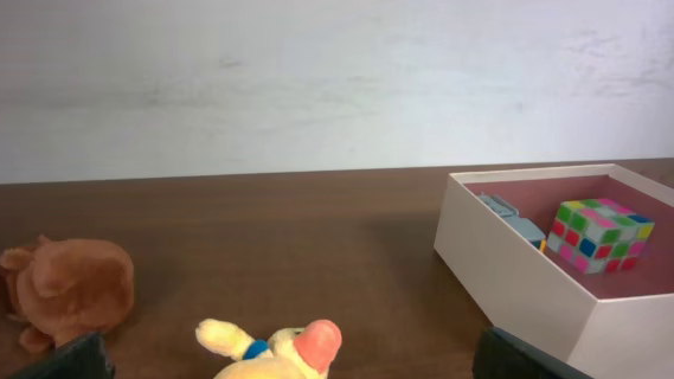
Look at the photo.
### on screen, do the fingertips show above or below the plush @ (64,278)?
In the camera image, the fingertips are below the plush @ (64,278).

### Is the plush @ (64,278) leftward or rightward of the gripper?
Left, judging by the image.

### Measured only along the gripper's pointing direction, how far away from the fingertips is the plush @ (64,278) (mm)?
Approximately 165 mm.

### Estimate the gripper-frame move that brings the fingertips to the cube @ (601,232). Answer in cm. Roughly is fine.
Move the gripper 29 cm right, 10 cm down and 25 cm forward.

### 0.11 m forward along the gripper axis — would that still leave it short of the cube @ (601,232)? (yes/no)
Yes

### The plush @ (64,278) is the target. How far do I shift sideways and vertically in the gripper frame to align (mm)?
It's 174 mm left and 98 mm down.

